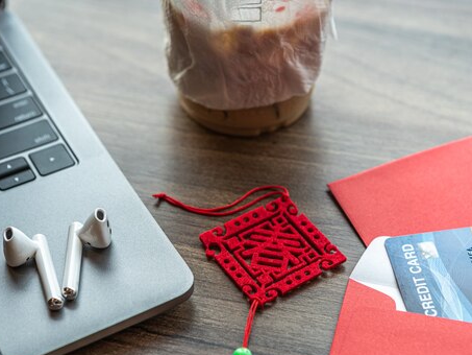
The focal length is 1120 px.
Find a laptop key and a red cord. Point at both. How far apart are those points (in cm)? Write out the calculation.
Laptop key: pixel (10, 143), depth ≈ 52.0 cm
Red cord: pixel (229, 206), depth ≈ 52.2 cm
Gap in the image plane ≈ 10.5 cm
Depth gap = 52.2 - 52.0 = 0.2 cm
Straight-line distance = √(gap in the image plane² + depth gap²) = √(10.5² + 0.2²) = 10.5 cm
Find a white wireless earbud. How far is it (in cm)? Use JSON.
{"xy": [75, 243], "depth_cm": 48.1}
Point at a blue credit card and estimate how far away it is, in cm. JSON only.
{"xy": [467, 277], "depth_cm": 48.5}
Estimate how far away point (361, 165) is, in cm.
54.3
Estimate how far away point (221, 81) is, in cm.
51.9
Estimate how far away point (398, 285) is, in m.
0.486
